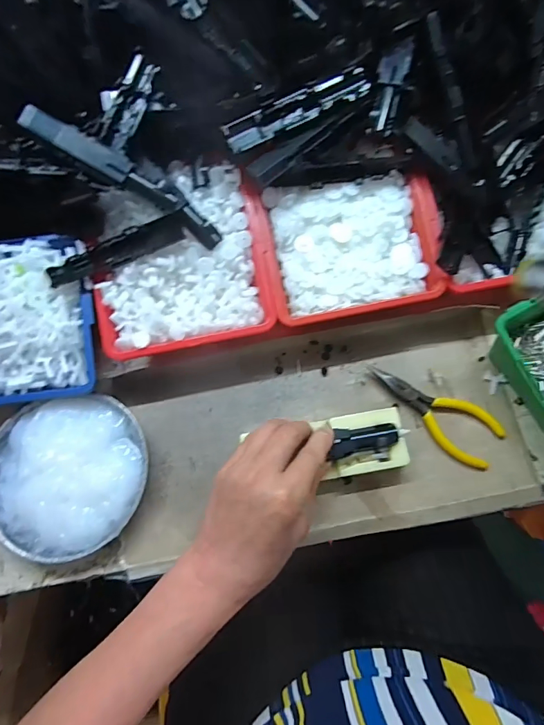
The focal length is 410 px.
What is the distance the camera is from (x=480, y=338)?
390 millimetres

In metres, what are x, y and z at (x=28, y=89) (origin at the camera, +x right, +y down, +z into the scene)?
(-0.188, -0.210, 0.319)

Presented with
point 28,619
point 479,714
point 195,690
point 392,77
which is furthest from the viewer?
point 28,619

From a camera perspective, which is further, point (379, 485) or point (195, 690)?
point (195, 690)

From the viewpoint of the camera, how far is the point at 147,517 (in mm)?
359

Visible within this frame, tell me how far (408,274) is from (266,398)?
0.167 metres

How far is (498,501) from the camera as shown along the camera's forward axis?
35.5cm

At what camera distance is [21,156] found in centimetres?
31.9

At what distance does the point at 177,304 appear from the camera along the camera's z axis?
0.357m

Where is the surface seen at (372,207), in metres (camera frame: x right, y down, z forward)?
(0.089, -0.137, 0.366)

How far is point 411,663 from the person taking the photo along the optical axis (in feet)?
1.131

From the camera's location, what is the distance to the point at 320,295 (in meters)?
0.365

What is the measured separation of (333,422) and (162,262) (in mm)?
193

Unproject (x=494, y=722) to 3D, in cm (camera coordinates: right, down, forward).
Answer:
(15.2, 24.6, 28.3)

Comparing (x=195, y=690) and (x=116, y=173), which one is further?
(x=195, y=690)

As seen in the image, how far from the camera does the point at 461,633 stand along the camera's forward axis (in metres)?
0.372

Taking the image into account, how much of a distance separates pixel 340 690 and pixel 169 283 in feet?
1.145

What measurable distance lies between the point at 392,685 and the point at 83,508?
0.275 m

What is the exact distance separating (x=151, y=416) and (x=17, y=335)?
0.129 meters

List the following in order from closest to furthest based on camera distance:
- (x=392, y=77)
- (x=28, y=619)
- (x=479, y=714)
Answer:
(x=479, y=714)
(x=392, y=77)
(x=28, y=619)

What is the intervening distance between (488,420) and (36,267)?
41.2 cm

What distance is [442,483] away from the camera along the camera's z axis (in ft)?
1.167

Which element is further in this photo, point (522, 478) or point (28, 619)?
point (28, 619)
